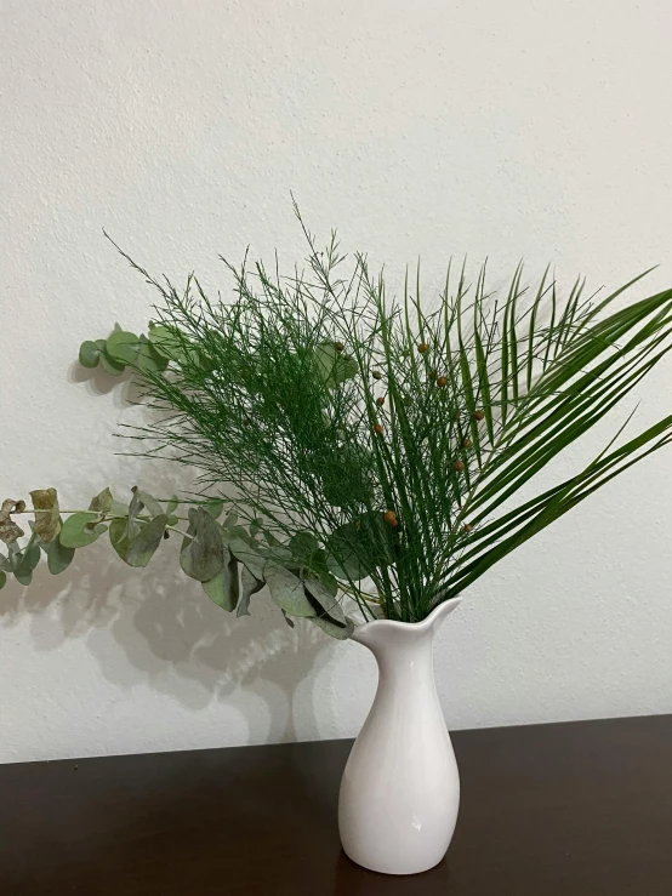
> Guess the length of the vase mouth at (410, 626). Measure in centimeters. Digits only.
8.1
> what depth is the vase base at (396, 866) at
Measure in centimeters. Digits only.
86.6
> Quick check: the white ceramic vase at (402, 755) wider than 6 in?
No.
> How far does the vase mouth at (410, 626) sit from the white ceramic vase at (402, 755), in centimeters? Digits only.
9.4
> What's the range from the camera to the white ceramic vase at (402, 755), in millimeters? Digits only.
860
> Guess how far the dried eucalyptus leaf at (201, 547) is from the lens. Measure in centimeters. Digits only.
85.9
